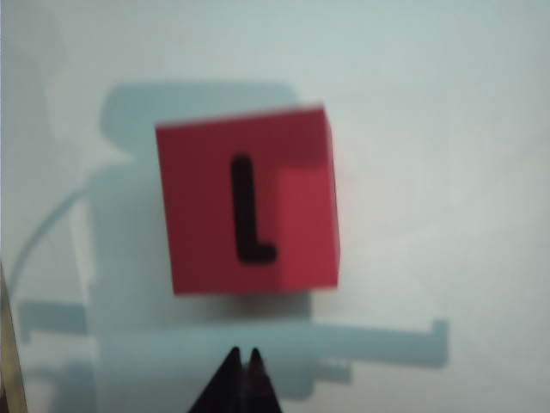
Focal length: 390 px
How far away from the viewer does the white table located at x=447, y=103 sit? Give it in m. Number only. 0.148
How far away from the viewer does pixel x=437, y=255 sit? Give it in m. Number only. 0.153
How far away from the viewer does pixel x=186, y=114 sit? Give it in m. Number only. 0.167
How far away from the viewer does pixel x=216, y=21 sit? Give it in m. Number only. 0.161
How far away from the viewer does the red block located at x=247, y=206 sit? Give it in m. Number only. 0.113
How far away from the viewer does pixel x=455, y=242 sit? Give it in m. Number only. 0.152
